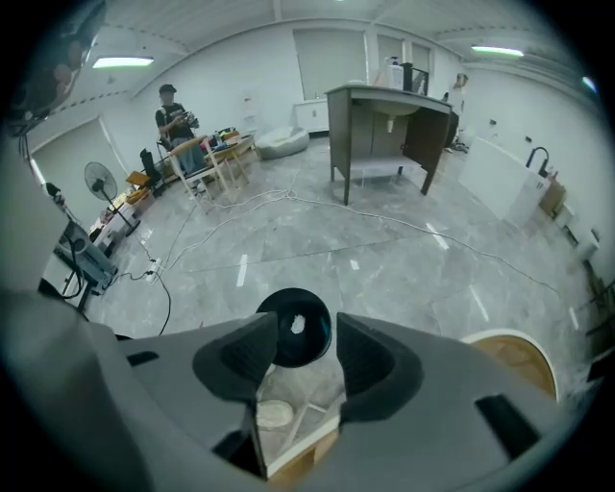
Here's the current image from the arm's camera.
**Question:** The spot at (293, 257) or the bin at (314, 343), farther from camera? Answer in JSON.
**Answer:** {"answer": "spot at (293, 257)"}

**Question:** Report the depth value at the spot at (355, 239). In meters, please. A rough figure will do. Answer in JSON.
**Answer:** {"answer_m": 0.80}

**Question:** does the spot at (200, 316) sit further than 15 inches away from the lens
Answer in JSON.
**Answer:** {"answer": true}

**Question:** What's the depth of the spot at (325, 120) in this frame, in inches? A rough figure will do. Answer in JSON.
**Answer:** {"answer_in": 94}

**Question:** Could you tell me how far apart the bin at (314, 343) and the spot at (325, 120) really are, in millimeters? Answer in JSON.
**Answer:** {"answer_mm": 3447}

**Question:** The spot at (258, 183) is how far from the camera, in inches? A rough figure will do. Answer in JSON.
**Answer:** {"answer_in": 60}

